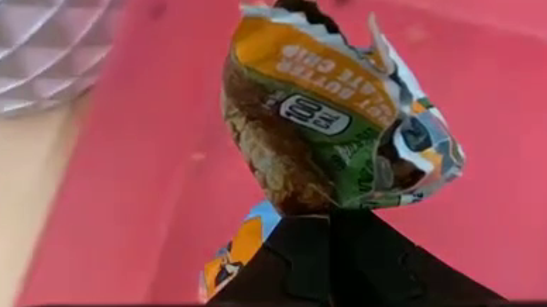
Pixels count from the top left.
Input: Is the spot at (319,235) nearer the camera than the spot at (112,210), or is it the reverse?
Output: The spot at (319,235).
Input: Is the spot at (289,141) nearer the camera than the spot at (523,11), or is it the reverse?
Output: The spot at (289,141).
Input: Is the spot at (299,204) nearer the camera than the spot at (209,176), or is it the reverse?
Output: The spot at (299,204).
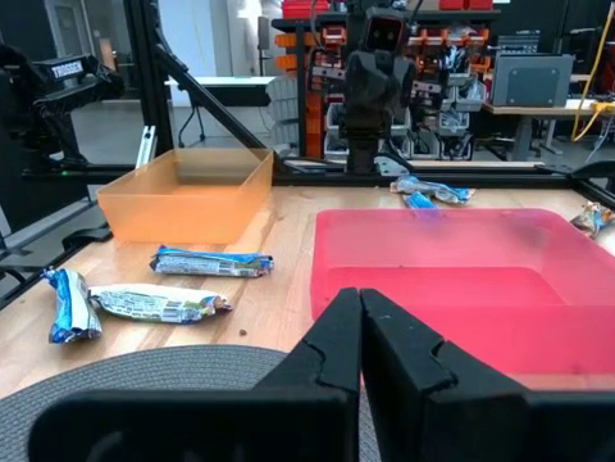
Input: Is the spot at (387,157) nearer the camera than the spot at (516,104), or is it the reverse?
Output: The spot at (387,157).
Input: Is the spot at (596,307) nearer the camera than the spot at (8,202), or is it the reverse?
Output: The spot at (596,307).
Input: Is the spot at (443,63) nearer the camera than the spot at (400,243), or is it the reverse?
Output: The spot at (400,243).
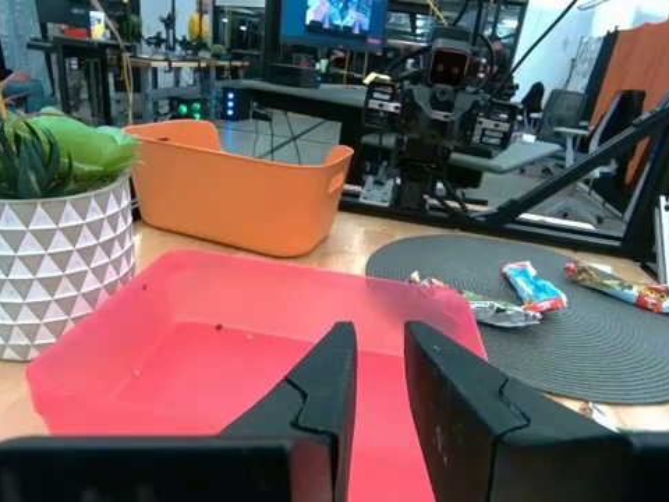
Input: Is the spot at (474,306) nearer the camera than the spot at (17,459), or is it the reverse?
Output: The spot at (17,459).
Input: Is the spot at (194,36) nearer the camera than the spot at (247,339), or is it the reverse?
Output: The spot at (247,339).
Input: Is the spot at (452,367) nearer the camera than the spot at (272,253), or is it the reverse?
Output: The spot at (452,367).
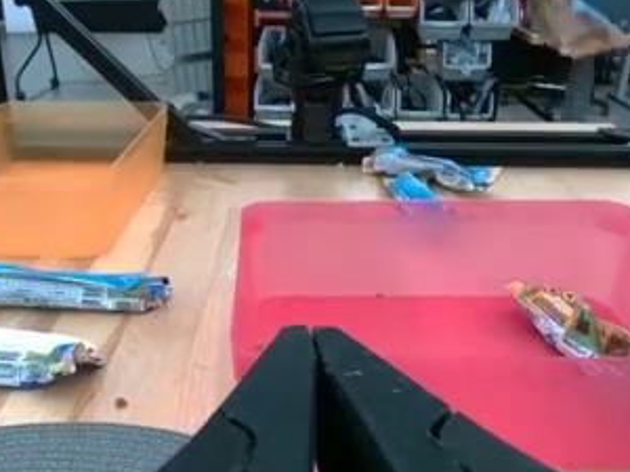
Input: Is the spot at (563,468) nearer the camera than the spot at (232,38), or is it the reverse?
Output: The spot at (563,468).
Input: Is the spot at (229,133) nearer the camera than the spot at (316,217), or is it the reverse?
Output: The spot at (316,217).
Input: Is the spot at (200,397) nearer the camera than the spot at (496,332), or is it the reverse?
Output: The spot at (200,397).
